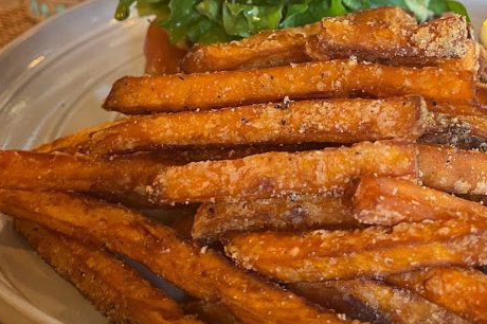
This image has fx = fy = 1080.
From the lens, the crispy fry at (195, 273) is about 27.8 cm away.
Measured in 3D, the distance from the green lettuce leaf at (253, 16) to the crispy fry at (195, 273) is 11.9 cm.
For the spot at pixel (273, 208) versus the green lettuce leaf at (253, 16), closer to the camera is the spot at pixel (273, 208).
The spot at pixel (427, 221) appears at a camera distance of 27.3 cm.
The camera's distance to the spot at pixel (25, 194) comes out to 29.8 cm.
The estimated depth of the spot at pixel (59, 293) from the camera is 29.7 cm.
